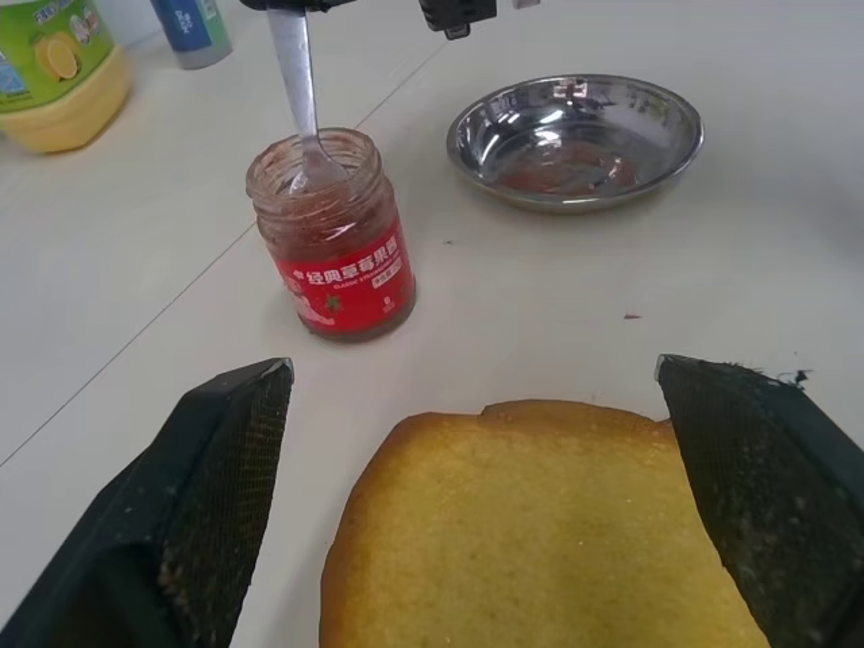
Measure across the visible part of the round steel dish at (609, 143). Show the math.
Real size ≈ 14.1 cm
Edge pixels: (447, 143), (701, 143)
Size in the image = 701 - 447 = 254 px
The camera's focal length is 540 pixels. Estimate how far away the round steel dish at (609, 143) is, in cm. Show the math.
Depth = focal length * real size / size in the image = 540 * 14.1 / 254 = 30.0 cm
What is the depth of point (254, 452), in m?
0.082
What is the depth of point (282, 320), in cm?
27.4
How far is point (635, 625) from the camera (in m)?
0.135
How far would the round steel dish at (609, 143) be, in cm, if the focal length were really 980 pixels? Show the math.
Depth = focal length * real size / size in the image = 980 * 14.1 / 254 = 54.4 cm
